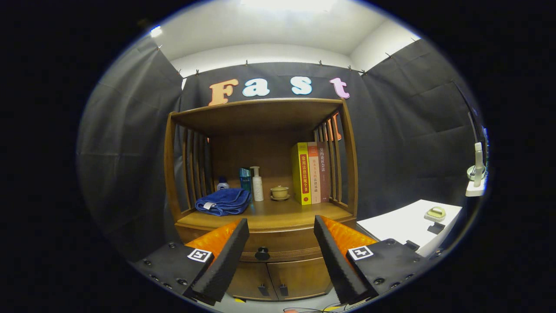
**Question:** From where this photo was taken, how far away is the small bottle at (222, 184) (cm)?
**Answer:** About 66.4 centimetres.

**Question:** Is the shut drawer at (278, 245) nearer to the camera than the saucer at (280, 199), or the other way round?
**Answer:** The shut drawer.

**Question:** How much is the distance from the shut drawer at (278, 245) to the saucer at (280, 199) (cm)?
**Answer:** About 31.1 centimetres.

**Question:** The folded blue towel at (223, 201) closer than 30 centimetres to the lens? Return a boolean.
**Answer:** False

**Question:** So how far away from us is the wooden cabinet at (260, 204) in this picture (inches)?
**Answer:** About 23.6 inches.

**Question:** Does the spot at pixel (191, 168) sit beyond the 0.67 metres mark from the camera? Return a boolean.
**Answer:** False

